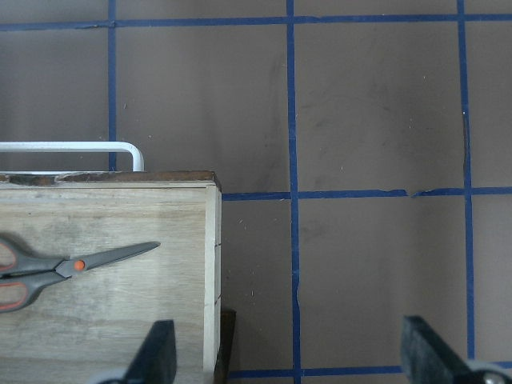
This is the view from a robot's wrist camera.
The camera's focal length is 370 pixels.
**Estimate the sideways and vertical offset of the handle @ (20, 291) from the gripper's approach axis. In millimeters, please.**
256 mm left and 65 mm down

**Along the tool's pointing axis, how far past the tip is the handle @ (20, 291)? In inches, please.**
8.2 in

